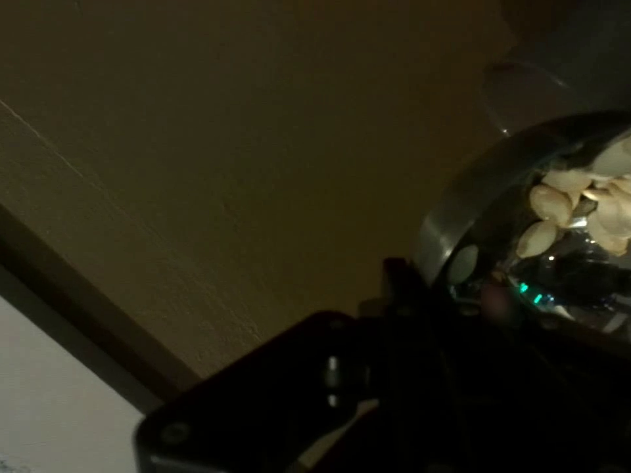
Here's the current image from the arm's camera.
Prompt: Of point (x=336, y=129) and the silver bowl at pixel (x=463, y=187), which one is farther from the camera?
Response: Point (x=336, y=129)

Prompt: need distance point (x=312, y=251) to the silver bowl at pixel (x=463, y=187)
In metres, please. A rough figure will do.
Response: 0.28 m

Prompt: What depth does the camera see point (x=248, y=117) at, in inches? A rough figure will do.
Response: 16 in

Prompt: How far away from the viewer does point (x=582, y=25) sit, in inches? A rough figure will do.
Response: 11 in

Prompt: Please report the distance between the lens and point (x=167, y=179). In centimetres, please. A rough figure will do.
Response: 41 cm

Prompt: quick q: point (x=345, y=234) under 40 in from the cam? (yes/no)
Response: Yes

